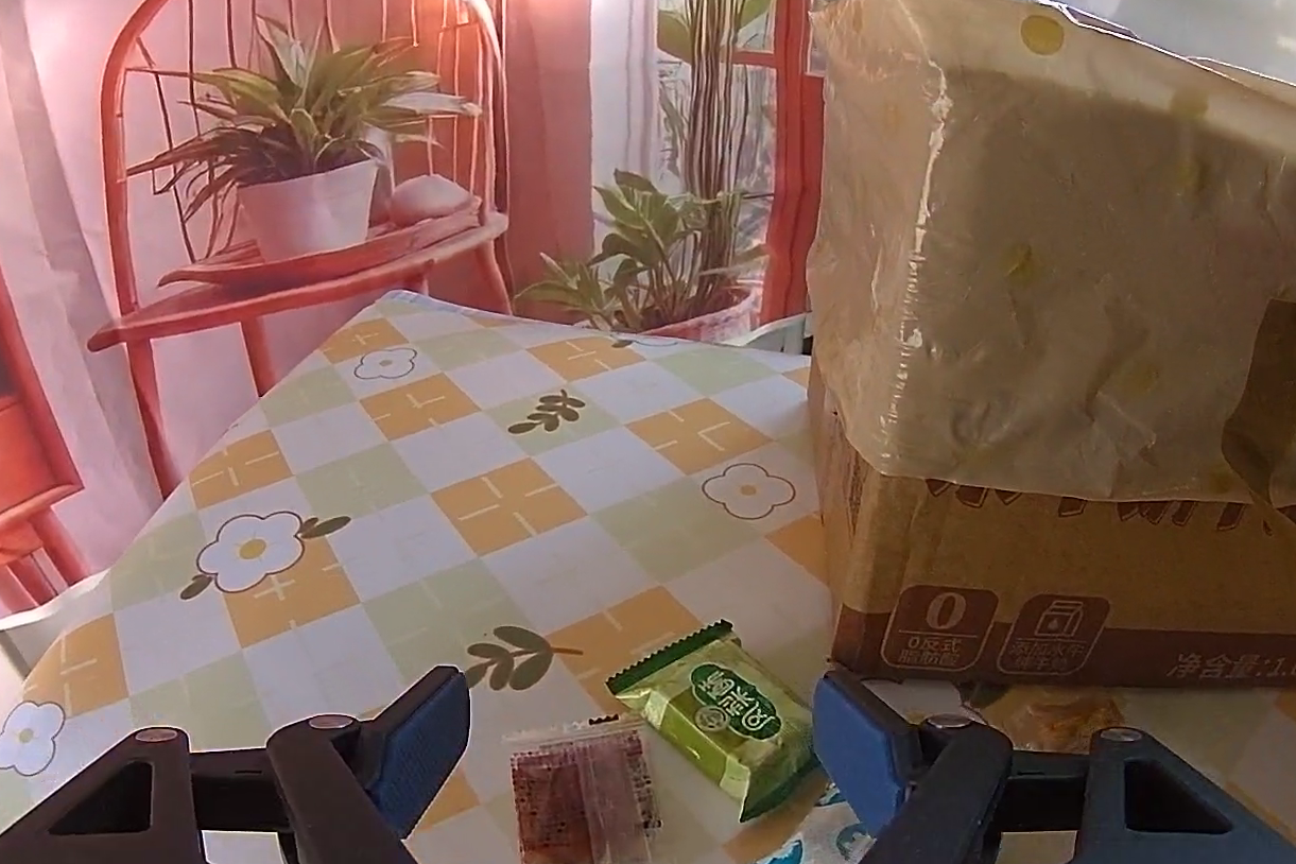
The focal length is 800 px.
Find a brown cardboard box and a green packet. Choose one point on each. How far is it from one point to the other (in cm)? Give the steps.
Brown cardboard box: at (950, 581), depth ≈ 24.5 cm
Green packet: at (696, 690), depth ≈ 26.3 cm
Offset across the image ≈ 9.1 cm
Depth offset = 26.3 − 24.5 = 1.8 cm
Total distance = √(offset across the image² + depth offset²) = √(9.1² + 1.8²) = 9.3 cm
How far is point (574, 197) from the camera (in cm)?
86.4
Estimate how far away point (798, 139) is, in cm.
99.8
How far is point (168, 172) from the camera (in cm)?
58.6
